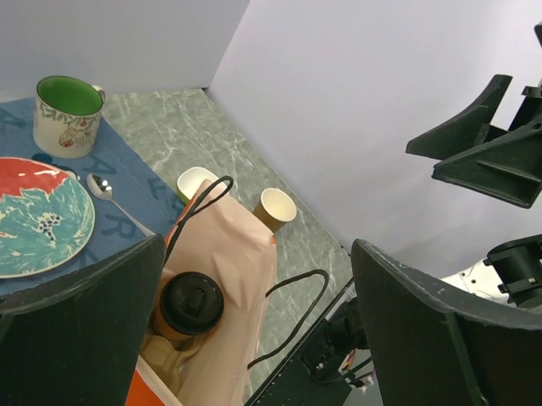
Input: How much farther into the scene does the spot at pixel (190, 133) lie than the spot at pixel (505, 131)?
[a] 20.5 inches
[b] 12.5 inches
[c] 33.6 inches
Output: [a]
Input: Find the depth of the spot at pixel (442, 320).
[a] 5.9 inches
[b] 0.6 inches
[c] 2.8 inches
[d] 1.3 inches
Output: [c]
Input: Tell me how much more distant the spot at pixel (334, 186) is than the spot at pixel (80, 185).
[a] 36.1 inches
[b] 21.6 inches
[c] 13.0 inches
Output: [c]
Input: Out of the spot at pixel (80, 392) and the spot at pixel (486, 120), which one is the farther away?
[a] the spot at pixel (486, 120)
[b] the spot at pixel (80, 392)
Output: [a]
Input: Could you work out the distance between the spot at pixel (80, 392) and the spot at pixel (190, 133)?
[a] 32.3 inches
[b] 20.5 inches
Output: [a]
